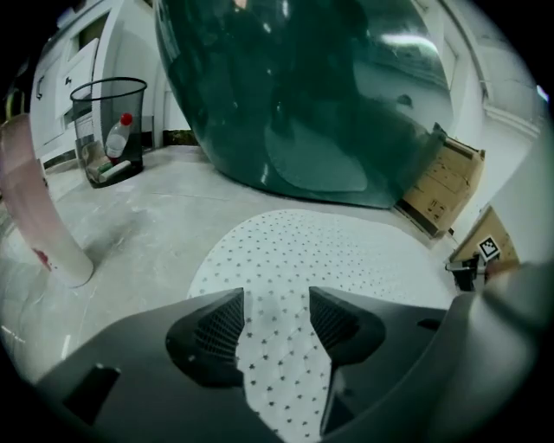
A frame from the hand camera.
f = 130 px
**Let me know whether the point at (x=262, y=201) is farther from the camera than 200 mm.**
yes

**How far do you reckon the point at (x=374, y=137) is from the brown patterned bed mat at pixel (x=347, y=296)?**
no brown patterned bed mat in view

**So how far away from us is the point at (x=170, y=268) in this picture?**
114 mm

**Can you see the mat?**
yes

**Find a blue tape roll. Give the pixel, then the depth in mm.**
no blue tape roll in view

